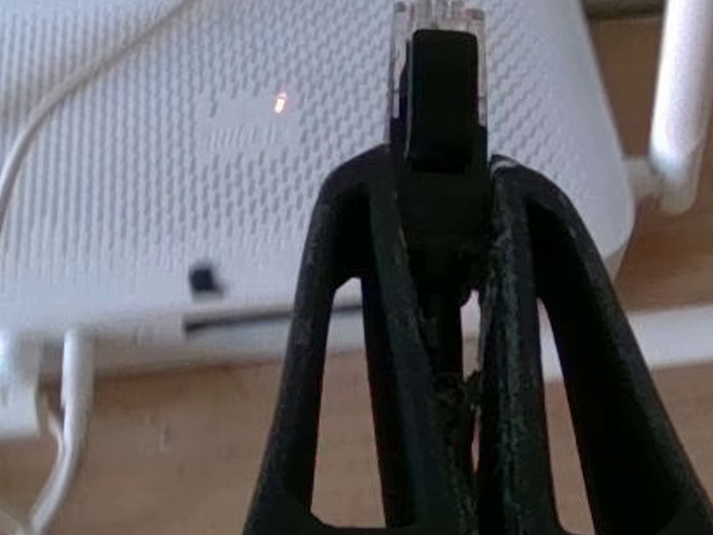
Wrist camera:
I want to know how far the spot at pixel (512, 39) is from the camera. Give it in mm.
I'd estimate 319 millimetres.
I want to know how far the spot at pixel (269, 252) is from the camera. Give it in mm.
I'd estimate 285 millimetres.
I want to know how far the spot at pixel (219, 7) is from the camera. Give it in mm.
I'd estimate 333 millimetres.
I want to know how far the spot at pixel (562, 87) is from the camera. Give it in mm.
I'd estimate 307 millimetres.
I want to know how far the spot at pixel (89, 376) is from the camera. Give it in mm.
I'd estimate 285 millimetres.
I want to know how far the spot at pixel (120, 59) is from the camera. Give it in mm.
I'd estimate 325 millimetres.
